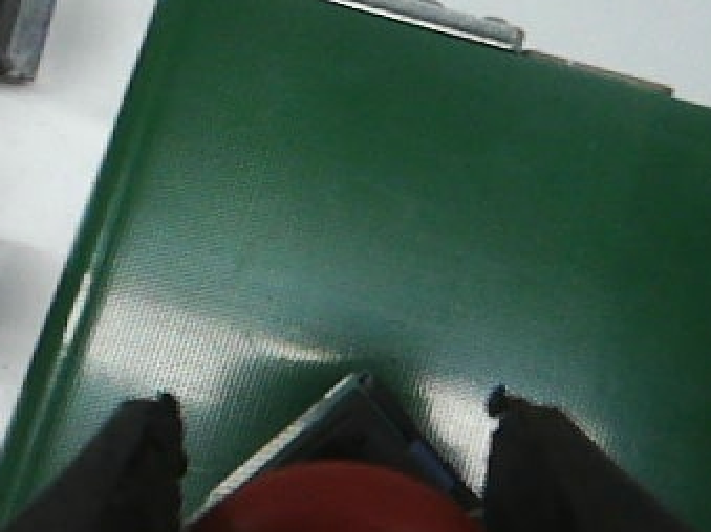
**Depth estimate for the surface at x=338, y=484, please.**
4.3in

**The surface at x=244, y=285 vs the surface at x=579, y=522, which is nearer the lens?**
the surface at x=579, y=522

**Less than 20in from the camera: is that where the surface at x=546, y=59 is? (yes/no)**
yes

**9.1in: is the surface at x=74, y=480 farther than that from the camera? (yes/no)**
no

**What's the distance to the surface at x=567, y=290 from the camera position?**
8.2in

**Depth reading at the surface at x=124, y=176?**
8.3in

